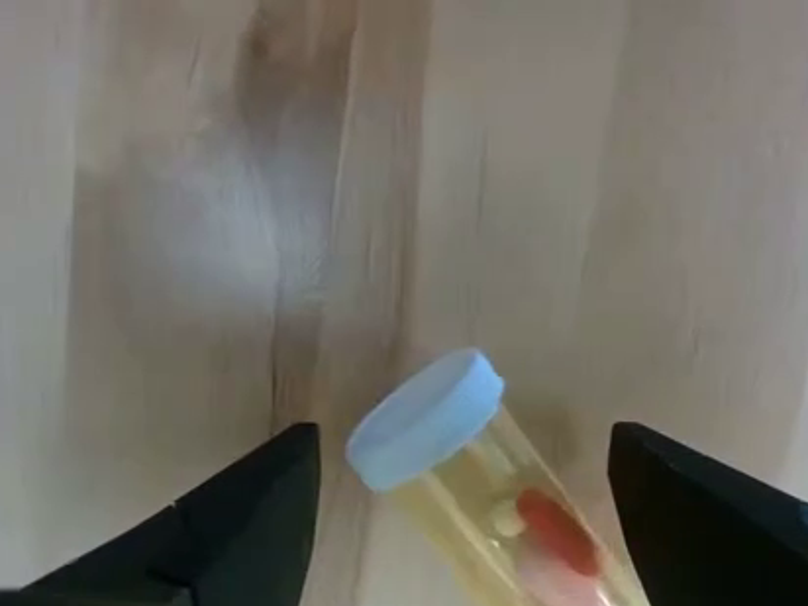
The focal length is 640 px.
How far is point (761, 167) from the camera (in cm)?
11.2
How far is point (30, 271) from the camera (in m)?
0.109
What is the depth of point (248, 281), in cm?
11.1
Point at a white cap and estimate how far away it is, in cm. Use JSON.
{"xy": [430, 418], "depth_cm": 10.0}
